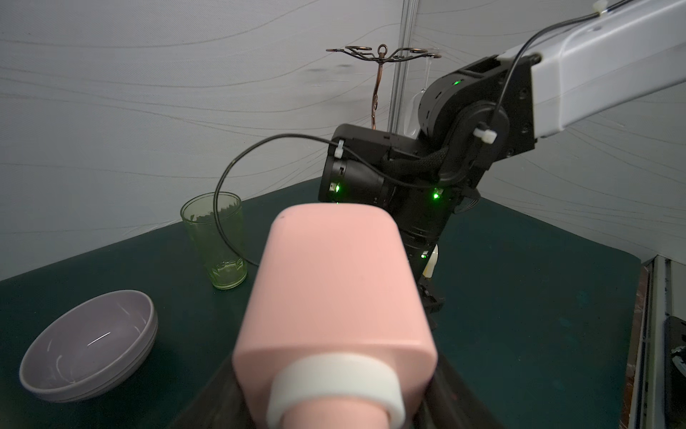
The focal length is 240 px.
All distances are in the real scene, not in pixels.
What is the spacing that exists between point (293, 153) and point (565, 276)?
26.04 inches

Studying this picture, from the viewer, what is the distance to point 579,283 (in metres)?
0.436

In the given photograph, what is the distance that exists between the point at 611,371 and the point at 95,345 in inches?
26.02

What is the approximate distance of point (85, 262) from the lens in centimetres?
43.8

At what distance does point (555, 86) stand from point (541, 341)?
0.350m

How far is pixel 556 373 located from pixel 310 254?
0.414m

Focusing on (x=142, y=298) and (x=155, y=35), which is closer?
(x=142, y=298)

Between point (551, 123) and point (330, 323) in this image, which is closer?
point (330, 323)

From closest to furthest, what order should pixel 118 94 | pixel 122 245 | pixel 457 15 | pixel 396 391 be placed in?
1. pixel 396 391
2. pixel 118 94
3. pixel 122 245
4. pixel 457 15

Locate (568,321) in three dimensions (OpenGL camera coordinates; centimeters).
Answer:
(35.5, -16.6, -37.1)

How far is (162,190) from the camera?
0.511 meters

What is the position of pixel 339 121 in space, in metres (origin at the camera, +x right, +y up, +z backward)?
(0.000, 0.254, -0.760)

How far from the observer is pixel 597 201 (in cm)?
55.6

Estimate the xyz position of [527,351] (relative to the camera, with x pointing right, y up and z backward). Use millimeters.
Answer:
(262, -186, -332)

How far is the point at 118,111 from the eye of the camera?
421 millimetres

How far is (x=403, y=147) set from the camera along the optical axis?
19.4 cm

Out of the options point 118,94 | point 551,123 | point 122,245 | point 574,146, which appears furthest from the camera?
point 574,146

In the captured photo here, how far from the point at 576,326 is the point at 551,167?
1.290 feet

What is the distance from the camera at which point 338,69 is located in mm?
687

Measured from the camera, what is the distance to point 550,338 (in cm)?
34.8

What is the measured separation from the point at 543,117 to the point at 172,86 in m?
0.566

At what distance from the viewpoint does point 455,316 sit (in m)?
0.373

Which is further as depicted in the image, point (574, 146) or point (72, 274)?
point (574, 146)
